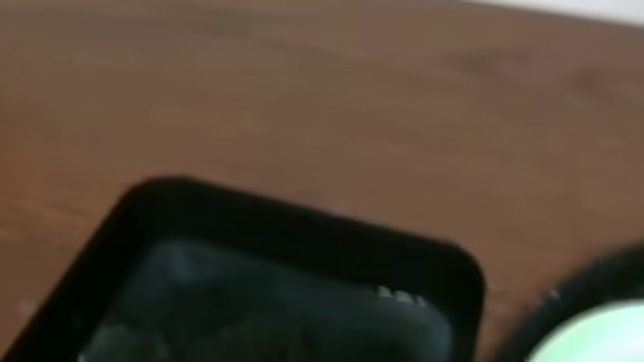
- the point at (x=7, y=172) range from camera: 431 mm
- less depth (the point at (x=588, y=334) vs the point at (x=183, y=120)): the point at (x=588, y=334)
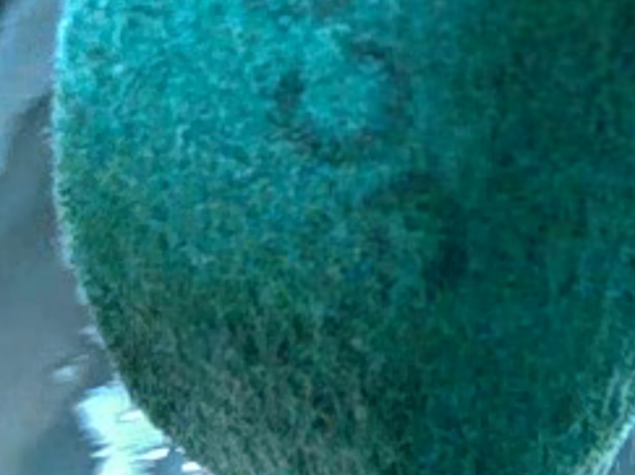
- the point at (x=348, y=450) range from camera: 60 mm
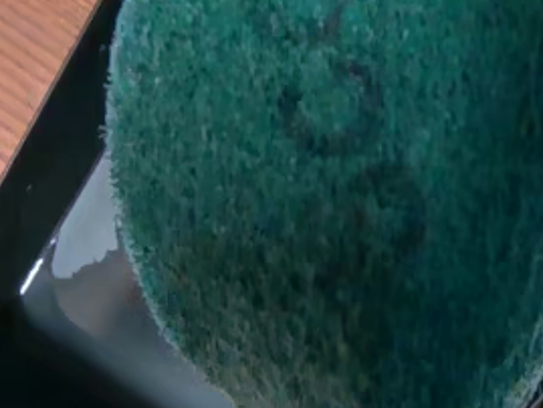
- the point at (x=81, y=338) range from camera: 286 mm
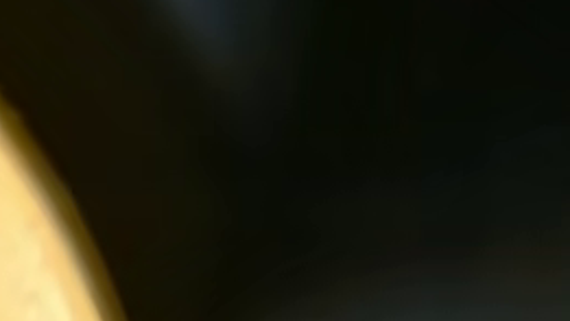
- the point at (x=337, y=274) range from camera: 107 mm
